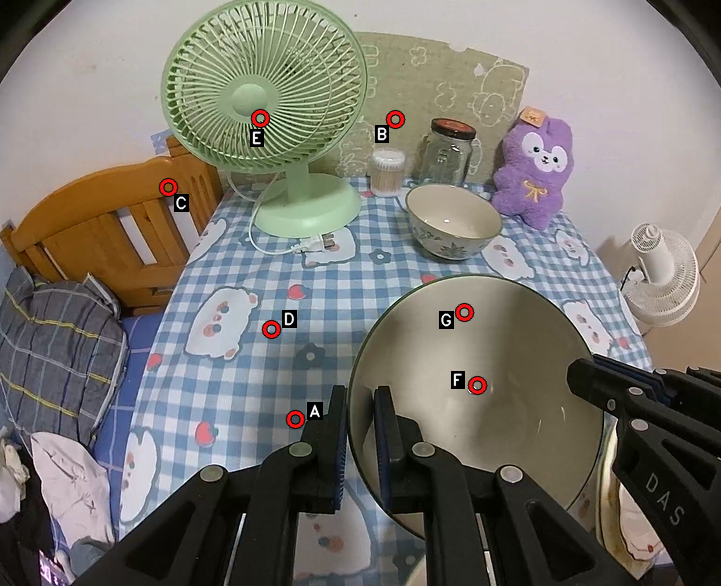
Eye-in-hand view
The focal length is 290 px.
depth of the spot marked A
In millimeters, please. Approx. 231 mm.
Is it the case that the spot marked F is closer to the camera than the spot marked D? Yes.
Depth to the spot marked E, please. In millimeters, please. Approx. 225 mm.
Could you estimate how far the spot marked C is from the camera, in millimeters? Approx. 441 mm.
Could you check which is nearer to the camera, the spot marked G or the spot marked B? The spot marked G.
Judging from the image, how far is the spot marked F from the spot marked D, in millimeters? Approx. 215 mm.
